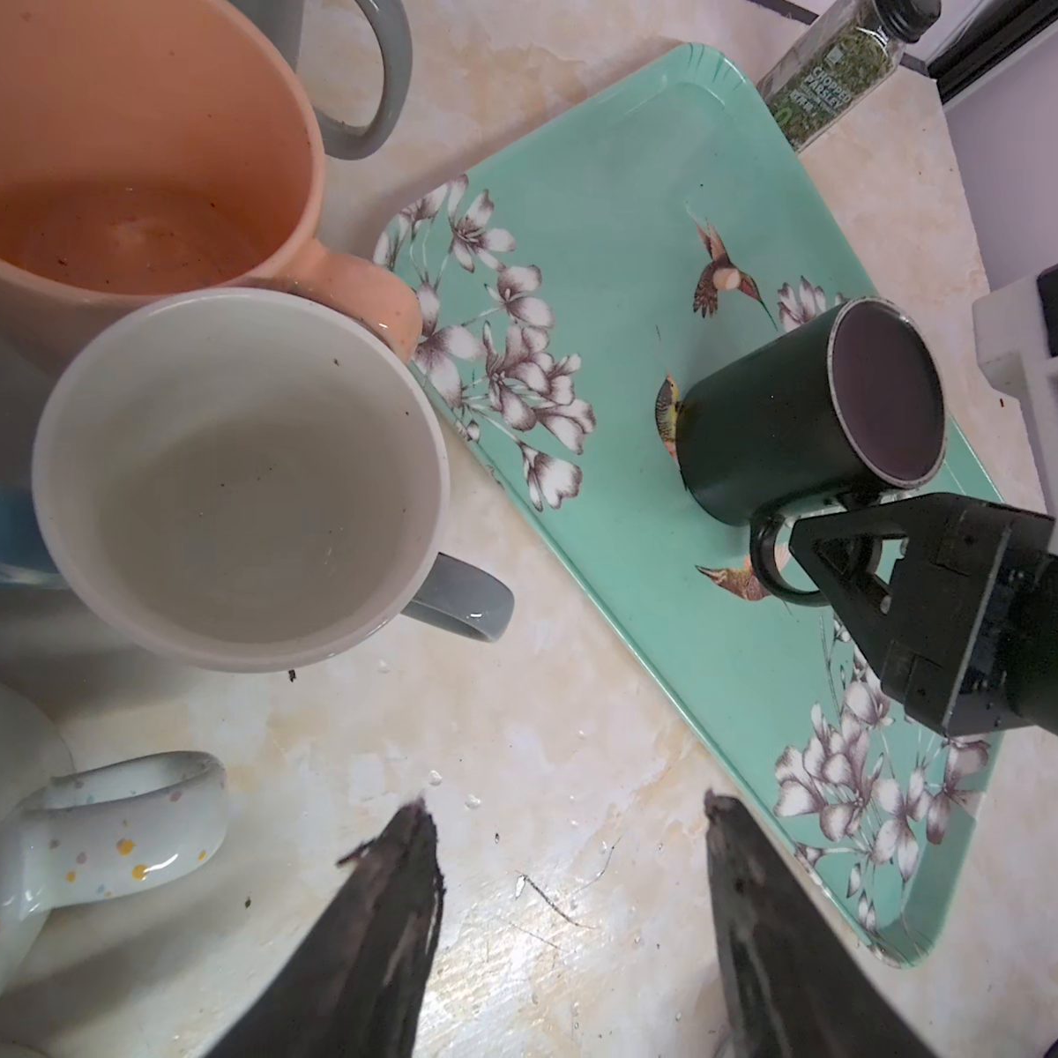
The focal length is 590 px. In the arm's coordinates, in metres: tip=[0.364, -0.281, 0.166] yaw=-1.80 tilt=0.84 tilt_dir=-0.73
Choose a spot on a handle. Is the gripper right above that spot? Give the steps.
Handle: pixel (464, 600)
Going straight down, the gripper lands at: (372, 743)
Error right in the picture ≈ 0.004 m
Error up in the picture ≈ 0.042 m
Picture right, in the arm's axes = (cos(yaw), sin(yaw)) = (cos(-1.80), sin(-1.80)) = (-0.227, -0.974)
Picture up, in the arm's axes = (-sin(yaw), cos(yaw)) = (0.974, -0.227)
Move = error right · picture right + error up · picture up = 0.004 · (-0.227, -0.974) + 0.042 · (0.974, -0.227) = (0.040, -0.013) m
Goal = tip + move = (0.364, -0.281) + (0.040, -0.013) = (0.404, -0.294) m
Length of the move = √(0.040² + (-0.013)²) = 0.042 m
Lined up (within 0.02 m)? 0.042 ≥ 0.02, so no
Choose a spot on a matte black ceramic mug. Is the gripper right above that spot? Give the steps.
Matte black ceramic mug: pixel (811, 428)
Going straight down, the gripper lands at: (372, 743)
Error right in the picture ≈ 0.147 m
Error up in the picture ≈ 0.112 m
Picture right, in the arm's axes = (cos(yaw), sin(yaw)) = (cos(-1.80), sin(-1.80)) = (-0.227, -0.974)
Picture up, in the arm's axes = (-sin(yaw), cos(yaw)) = (0.974, -0.227)
Move = error right · picture right + error up · picture up = 0.147 · (-0.227, -0.974) + 0.112 · (0.974, -0.227) = (0.076, -0.169) m
Goal = tip + move = (0.364, -0.281) + (0.076, -0.169) = (0.440, -0.450) m
Length of the move = √(0.076² + (-0.169)²) = 0.185 m
Lined up (within 0.02 m)? 0.185 ≥ 0.02, so no
